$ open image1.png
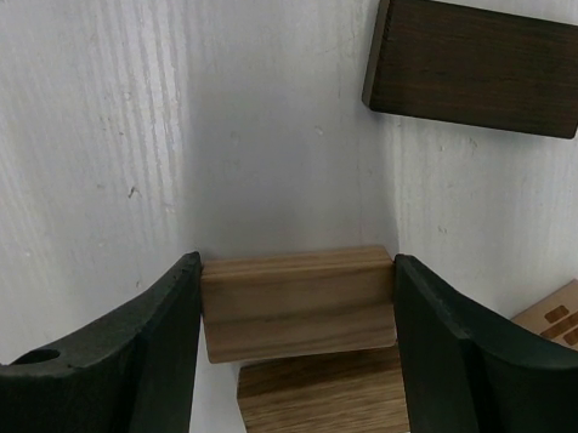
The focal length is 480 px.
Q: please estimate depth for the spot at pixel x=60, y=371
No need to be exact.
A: approximately 64 millimeters
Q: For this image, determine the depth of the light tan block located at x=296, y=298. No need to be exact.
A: approximately 144 millimeters
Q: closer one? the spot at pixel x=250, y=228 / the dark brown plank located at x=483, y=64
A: the dark brown plank located at x=483, y=64
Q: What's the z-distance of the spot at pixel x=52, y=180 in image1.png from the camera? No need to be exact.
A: approximately 144 millimeters
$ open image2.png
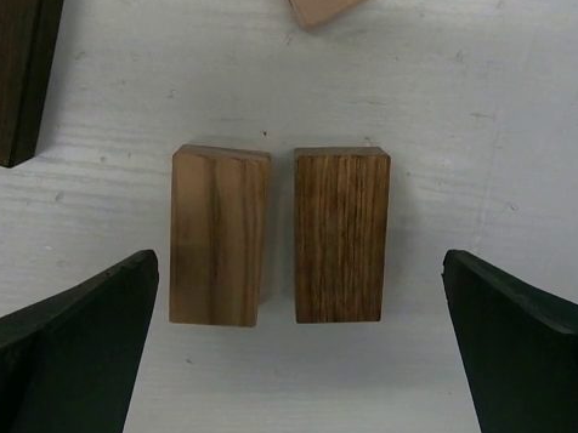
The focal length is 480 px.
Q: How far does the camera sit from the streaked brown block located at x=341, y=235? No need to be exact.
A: approximately 153 millimeters
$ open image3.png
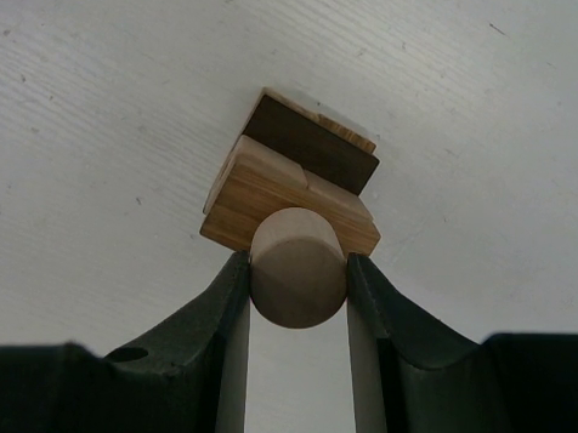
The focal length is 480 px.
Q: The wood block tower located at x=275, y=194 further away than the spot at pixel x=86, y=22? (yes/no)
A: no
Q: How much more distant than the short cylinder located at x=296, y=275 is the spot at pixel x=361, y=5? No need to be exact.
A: approximately 75 millimeters
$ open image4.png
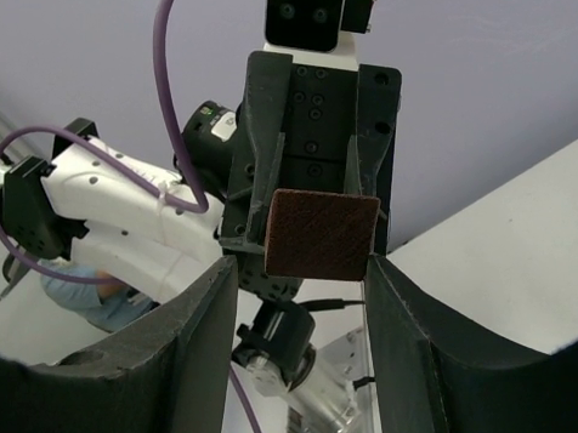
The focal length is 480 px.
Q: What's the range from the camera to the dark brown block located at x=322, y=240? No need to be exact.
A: approximately 138 millimeters
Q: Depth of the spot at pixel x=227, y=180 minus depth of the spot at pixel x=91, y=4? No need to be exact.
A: approximately -297 millimeters
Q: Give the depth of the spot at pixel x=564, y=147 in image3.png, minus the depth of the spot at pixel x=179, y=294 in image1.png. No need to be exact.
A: 130 millimeters
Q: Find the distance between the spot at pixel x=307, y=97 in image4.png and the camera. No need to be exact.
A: approximately 252 millimeters
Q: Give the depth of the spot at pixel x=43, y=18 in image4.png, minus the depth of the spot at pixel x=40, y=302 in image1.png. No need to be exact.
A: 503 millimeters
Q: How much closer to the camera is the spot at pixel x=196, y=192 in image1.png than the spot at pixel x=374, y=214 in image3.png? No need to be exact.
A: 102 millimeters
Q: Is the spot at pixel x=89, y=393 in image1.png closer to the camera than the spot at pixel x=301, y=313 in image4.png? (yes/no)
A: yes
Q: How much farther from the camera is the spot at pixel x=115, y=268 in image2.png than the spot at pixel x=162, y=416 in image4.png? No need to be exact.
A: 66 millimeters
